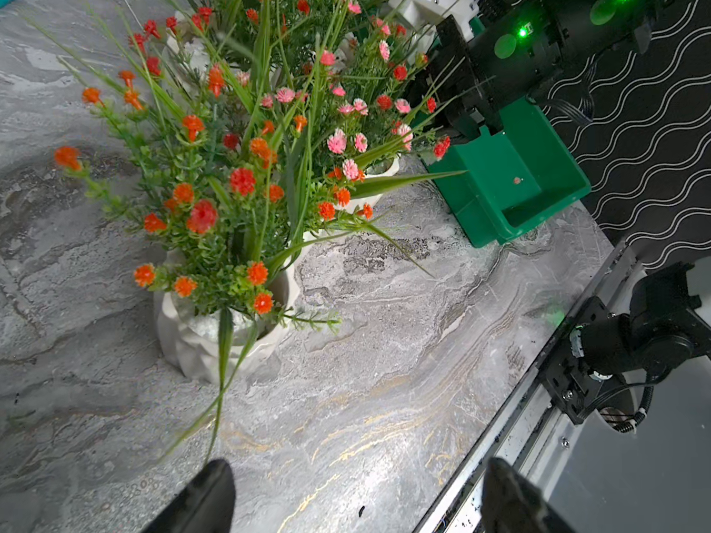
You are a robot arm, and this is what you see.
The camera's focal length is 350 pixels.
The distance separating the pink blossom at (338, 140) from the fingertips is 158mm.
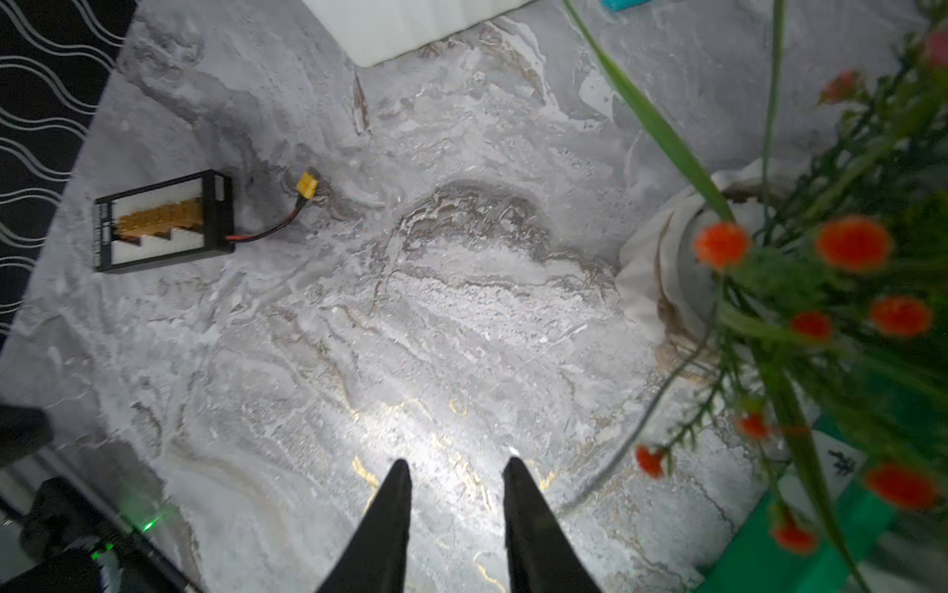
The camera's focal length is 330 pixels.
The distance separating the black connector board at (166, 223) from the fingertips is 330mm.
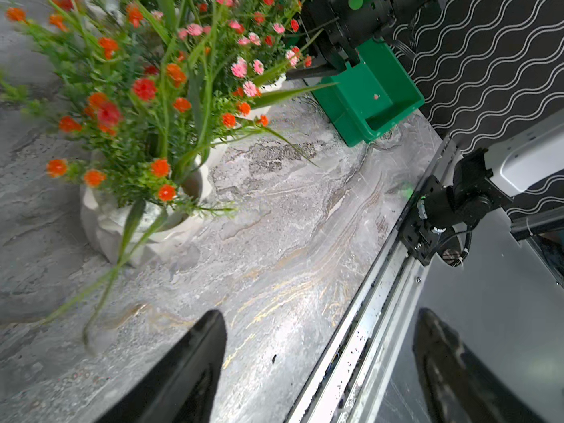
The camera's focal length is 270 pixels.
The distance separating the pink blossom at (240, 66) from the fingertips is 174mm.
